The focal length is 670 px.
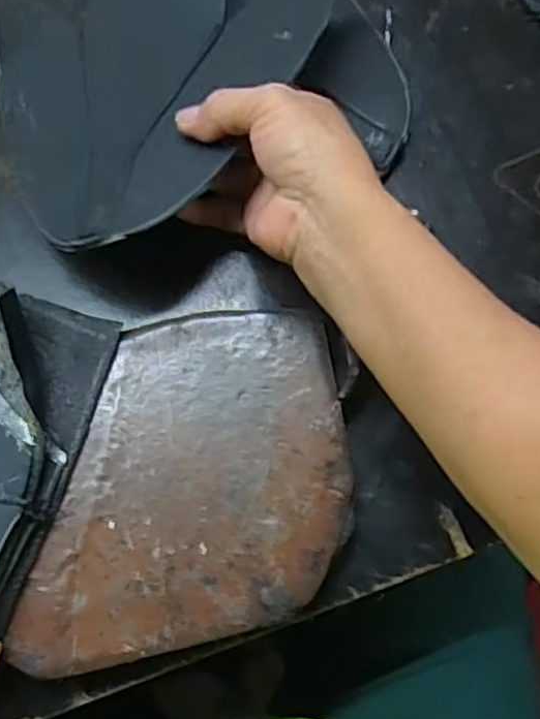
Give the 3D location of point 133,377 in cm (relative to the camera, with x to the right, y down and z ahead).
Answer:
(-7.5, 1.2, 36.9)

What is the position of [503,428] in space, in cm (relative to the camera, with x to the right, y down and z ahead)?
(9.7, 3.0, 28.2)

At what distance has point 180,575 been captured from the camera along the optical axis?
334 millimetres

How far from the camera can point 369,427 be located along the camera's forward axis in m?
0.380

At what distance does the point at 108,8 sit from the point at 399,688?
1.536 feet

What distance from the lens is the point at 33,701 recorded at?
32.7 cm

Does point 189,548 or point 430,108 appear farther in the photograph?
point 430,108

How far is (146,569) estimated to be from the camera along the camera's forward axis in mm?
335

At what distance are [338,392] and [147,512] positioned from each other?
122 millimetres

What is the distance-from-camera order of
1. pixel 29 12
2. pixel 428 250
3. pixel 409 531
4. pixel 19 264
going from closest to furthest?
pixel 428 250
pixel 409 531
pixel 19 264
pixel 29 12

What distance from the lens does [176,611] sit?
328 millimetres

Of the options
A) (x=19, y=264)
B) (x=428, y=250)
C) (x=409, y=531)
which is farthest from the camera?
(x=19, y=264)

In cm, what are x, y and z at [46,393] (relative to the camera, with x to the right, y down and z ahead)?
(-12.0, 2.0, 35.7)

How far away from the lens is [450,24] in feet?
1.538

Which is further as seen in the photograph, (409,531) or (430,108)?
(430,108)

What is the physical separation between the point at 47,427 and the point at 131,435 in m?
0.045

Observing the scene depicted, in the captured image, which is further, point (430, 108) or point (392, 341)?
point (430, 108)

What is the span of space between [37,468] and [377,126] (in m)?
0.279

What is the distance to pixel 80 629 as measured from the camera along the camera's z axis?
1.061ft

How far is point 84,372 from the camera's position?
0.365 meters

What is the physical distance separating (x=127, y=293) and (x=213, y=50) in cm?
14.3

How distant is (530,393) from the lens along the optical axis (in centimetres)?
28.2

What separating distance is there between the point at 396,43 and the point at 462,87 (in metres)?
0.050
